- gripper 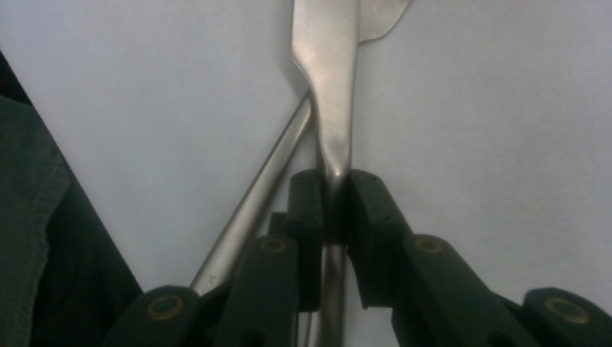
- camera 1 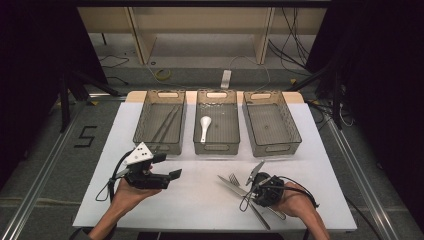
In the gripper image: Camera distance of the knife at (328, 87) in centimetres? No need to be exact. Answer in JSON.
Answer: {"value_cm": 8}
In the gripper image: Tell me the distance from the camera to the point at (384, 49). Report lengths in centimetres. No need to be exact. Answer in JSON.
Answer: {"value_cm": 11}
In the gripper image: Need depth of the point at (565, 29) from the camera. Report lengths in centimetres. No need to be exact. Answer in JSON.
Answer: {"value_cm": 11}
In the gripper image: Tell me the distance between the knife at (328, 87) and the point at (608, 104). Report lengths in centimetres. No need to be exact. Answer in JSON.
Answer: {"value_cm": 10}
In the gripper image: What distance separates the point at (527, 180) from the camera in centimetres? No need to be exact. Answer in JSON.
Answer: {"value_cm": 11}
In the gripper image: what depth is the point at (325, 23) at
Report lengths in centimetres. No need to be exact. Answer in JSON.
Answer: {"value_cm": 8}
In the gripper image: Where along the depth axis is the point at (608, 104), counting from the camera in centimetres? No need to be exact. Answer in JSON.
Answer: {"value_cm": 11}
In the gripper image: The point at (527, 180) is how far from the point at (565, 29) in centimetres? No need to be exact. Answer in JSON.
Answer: {"value_cm": 5}
